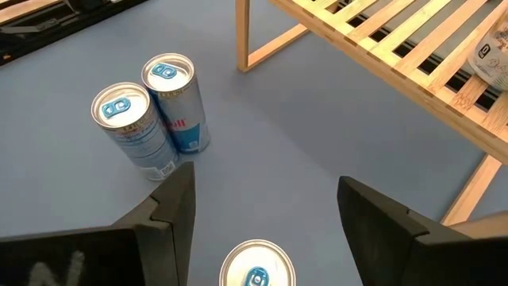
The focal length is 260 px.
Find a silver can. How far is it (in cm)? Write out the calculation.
Position in the image: (124, 110)
Edge pixels: (120, 146), (157, 112)
Span in the image = √((157 − 120)² + (146 − 112)²) = 50 px
Actual span ≈ 4.9 cm
Depth = focal length × actual span / span in the image = 260 × 4.9 / 50 = 25.5 cm
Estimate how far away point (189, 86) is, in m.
0.258
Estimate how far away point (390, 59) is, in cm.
23.4
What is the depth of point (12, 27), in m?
0.416
